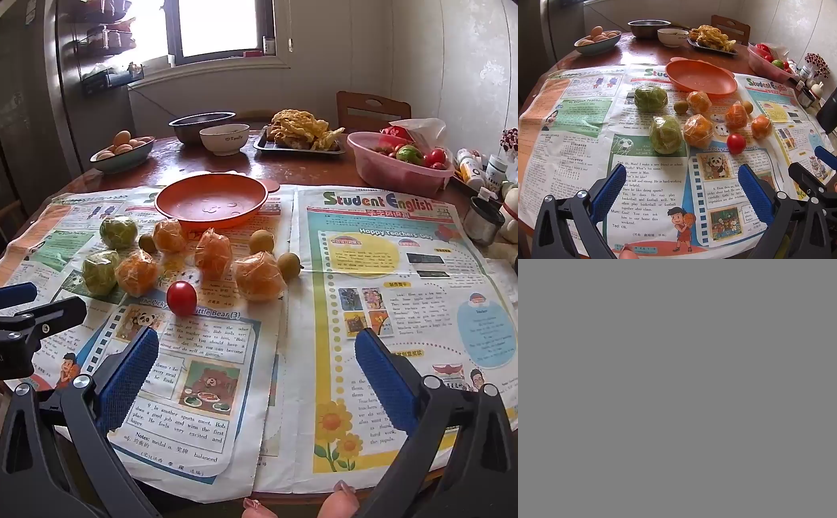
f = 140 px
1. Looking at this photo, what's the depth of the orange bowl near (681, 75)? Use mm. No need to be exact.
298 mm
2. Is the pink tub near (759, 62) farther from the camera than the newspaper near (645, 200), or is it the other way around?
the pink tub
3. Camera-to-red tomato near (736, 143) range? Use mm. No need to be exact.
180 mm
4. Is the surface at (657, 99) nearer the camera than the bare table near (645, 52), or is it the reverse?
the surface at (657, 99)
5. Is the surface at (688, 43) less than 640 mm out from the lens?
yes
